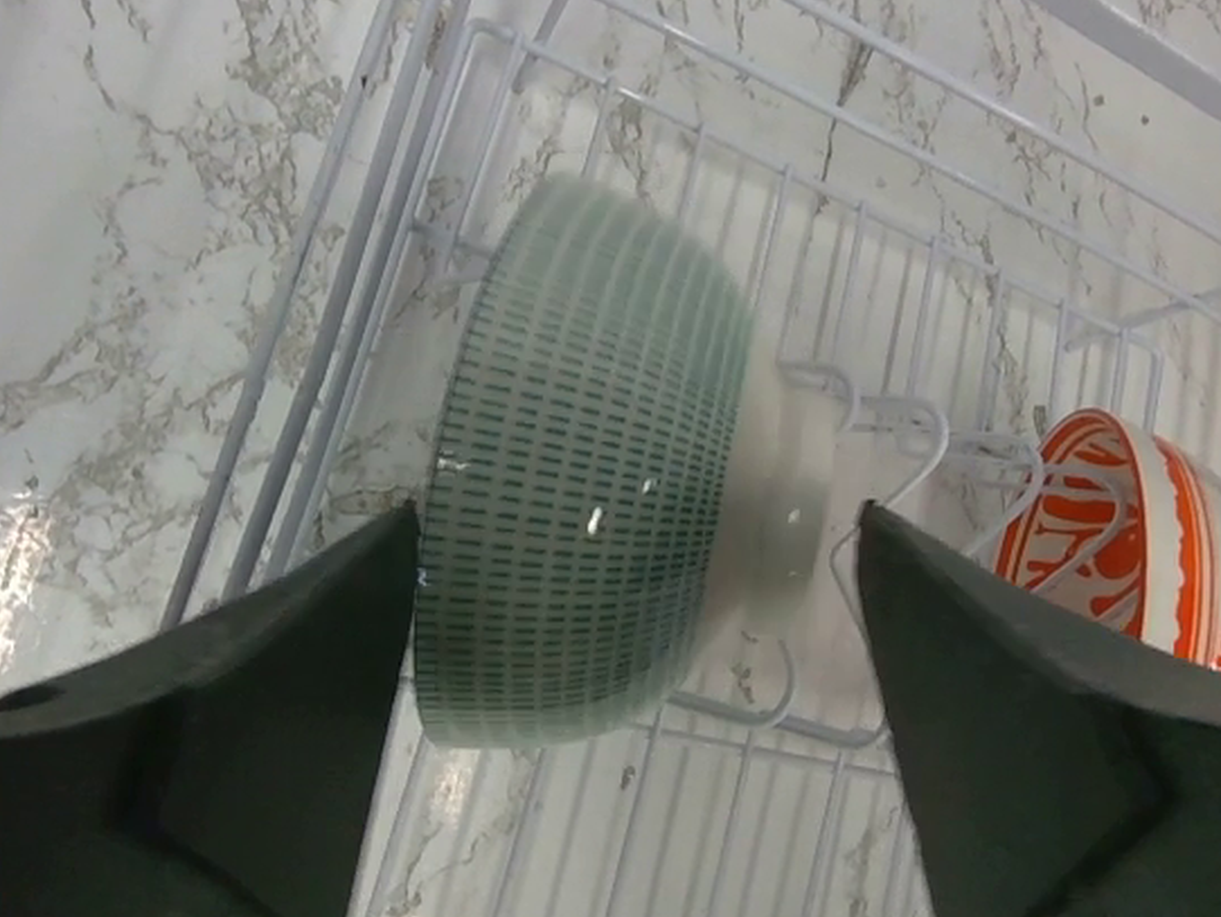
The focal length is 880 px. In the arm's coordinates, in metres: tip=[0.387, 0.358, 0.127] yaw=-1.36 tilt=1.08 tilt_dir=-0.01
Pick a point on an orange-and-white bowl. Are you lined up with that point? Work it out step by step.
Orange-and-white bowl: at (1179, 573)
Where the gripper would land if it went straight down: (635, 530)
Error right in the picture: about 0.113 m
Error up in the picture: about -0.008 m
Picture right, in the arm's axes = (cos(yaw), sin(yaw)) = (cos(-1.36), sin(-1.36)) = (0.209, -0.978)
Picture up, in the arm's axes = (-sin(yaw), cos(yaw)) = (0.978, 0.209)
Move = error right * picture right + error up * picture up = 0.113 * (0.209, -0.978) + (-0.008) * (0.978, 0.209) = (0.016, -0.112) m
New position = tip + move = (0.387, 0.358) + (0.016, -0.112) = (0.403, 0.246) m
Length of the move = sqrt(0.016^2 + (-0.112)^2) = 0.113 m
Lined up (within 0.02 m)? 0.113 >= 0.02, so no
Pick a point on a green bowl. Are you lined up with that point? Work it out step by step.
Green bowl: at (593, 395)
Where the gripper would land if it went straight down: (635, 530)
Error right in the picture: about -0.013 m
Error up in the picture: about 0.020 m
Picture right, in the arm's axes = (cos(yaw), sin(yaw)) = (cos(-1.36), sin(-1.36)) = (0.209, -0.978)
Picture up, in the arm's axes = (-sin(yaw), cos(yaw)) = (0.978, 0.209)
Move = error right * picture right + error up * picture up = -0.013 * (0.209, -0.978) + 0.020 * (0.978, 0.209) = (0.017, 0.017) m
New position = tip + move = (0.387, 0.358) + (0.017, 0.017) = (0.404, 0.375) m
Length of the move = sqrt(0.017^2 + 0.017^2) = 0.024 m
Lined up (within 0.02 m)? 0.024 >= 0.02, so no
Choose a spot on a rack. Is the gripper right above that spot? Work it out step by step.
Rack: at (733, 821)
Where the gripper would land if it went straight down: (635, 530)
Error right in the picture: about 0.075 m
Error up in the picture: about -0.081 m
Picture right, in the arm's axes = (cos(yaw), sin(yaw)) = (cos(-1.36), sin(-1.36)) = (0.209, -0.978)
Picture up, in the arm's axes = (-sin(yaw), cos(yaw)) = (0.978, 0.209)
Move = error right * picture right + error up * picture up = 0.075 * (0.209, -0.978) + (-0.081) * (0.978, 0.209) = (-0.064, -0.090) m
New position = tip + move = (0.387, 0.358) + (-0.064, -0.090) = (0.323, 0.268) m
Length of the move = sqrt((-0.064)^2 + (-0.090)^2) = 0.110 m
Lined up (within 0.02 m)? 0.110 >= 0.02, so no
